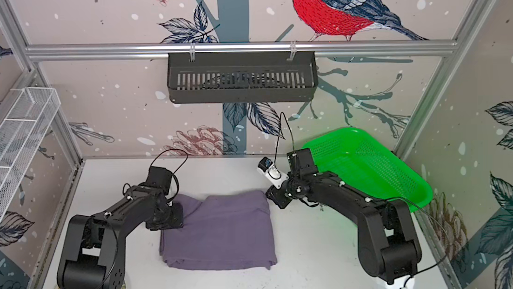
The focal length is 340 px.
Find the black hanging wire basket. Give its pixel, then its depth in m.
(193, 78), 0.974 m
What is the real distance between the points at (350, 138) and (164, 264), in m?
0.770
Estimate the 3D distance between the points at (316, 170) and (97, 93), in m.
0.742
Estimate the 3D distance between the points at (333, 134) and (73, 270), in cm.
95.9
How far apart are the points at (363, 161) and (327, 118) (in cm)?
19.9
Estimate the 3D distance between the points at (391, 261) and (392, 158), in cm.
60.3
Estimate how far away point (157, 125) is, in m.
1.202
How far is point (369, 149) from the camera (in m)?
1.176
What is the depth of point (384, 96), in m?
1.107
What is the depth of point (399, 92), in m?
1.092
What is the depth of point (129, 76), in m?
1.058
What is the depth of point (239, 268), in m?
0.942
